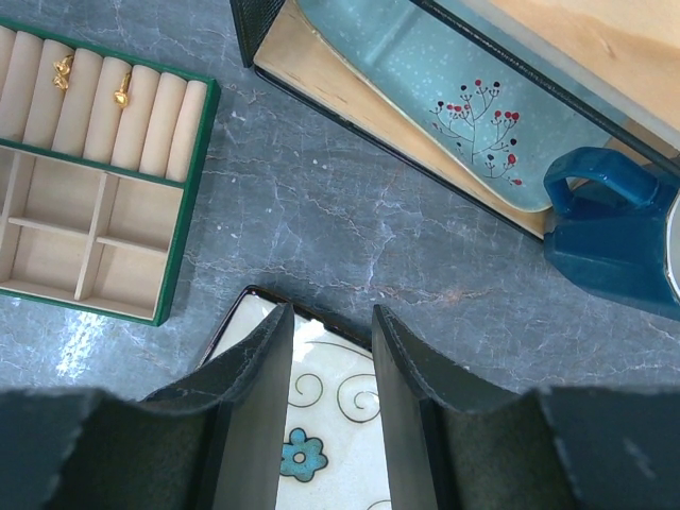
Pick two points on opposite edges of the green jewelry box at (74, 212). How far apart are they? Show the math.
Physical span ≈ 15.4 cm
Edge pixels: (54, 303), (111, 50)
Span in the image = √((111 - 54)² + (303 - 50)²) = 259 px
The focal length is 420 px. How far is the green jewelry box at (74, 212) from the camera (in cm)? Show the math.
Distance from the camera = focal length · physical span / span in the image = 420 · 15.4 / 259 = 25.0 cm
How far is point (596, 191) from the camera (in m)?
0.237
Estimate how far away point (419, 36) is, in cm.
25.5
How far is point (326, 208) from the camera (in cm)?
28.4
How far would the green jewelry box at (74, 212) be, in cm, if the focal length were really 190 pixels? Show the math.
Distance from the camera = focal length · physical span / span in the image = 190 · 15.4 / 259 = 11.3 cm
